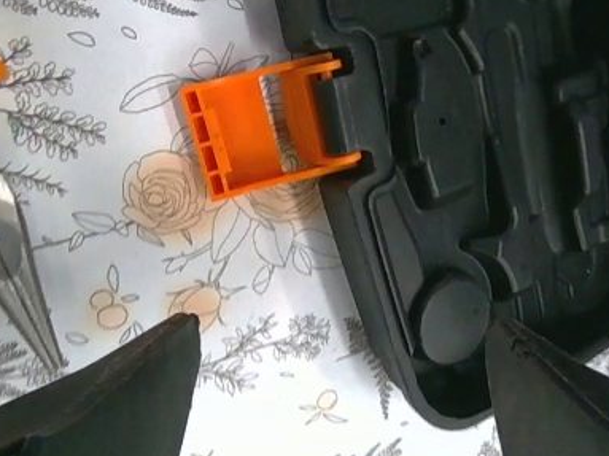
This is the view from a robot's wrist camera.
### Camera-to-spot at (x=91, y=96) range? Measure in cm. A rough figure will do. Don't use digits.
eighteen centimetres

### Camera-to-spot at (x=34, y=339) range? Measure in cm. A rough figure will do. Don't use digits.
seventeen centimetres

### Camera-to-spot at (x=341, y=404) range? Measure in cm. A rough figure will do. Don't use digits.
twenty-four centimetres

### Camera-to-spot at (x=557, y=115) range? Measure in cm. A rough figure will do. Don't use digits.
twenty-four centimetres

